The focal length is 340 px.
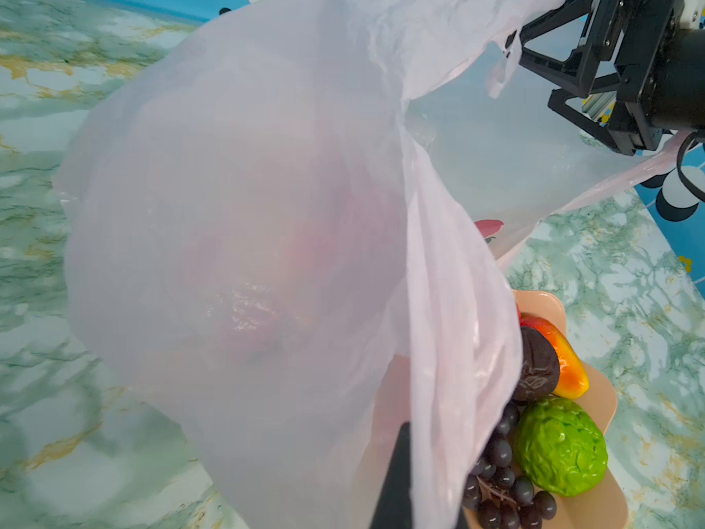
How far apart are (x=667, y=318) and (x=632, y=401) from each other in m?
0.182

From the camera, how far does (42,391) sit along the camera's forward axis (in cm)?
28.2

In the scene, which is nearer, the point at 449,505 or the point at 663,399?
the point at 449,505

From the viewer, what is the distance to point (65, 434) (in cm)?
27.3

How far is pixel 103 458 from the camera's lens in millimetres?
271

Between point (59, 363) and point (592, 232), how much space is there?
2.120 ft

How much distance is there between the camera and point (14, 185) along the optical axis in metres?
0.339

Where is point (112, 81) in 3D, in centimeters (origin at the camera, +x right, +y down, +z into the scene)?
(-24.9, -18.4, 41.0)

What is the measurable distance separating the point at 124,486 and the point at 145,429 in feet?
0.101

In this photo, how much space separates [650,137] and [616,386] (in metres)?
0.327

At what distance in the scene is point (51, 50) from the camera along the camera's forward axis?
1.345ft

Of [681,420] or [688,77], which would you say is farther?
[681,420]

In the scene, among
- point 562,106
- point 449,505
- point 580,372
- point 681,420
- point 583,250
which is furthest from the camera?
point 583,250

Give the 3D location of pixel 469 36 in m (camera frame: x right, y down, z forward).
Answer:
(0.041, -0.074, 0.111)

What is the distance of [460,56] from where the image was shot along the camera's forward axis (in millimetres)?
108

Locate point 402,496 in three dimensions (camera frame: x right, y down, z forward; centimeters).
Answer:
(1.1, 4.2, 6.9)

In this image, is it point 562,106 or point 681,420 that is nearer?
point 562,106

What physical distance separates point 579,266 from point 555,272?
0.054m

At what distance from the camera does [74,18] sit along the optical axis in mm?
437

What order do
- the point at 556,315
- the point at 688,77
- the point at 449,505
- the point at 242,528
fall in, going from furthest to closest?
the point at 556,315
the point at 242,528
the point at 688,77
the point at 449,505

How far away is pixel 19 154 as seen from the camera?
352mm

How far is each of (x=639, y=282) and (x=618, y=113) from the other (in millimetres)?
429

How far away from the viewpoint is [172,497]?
268 mm
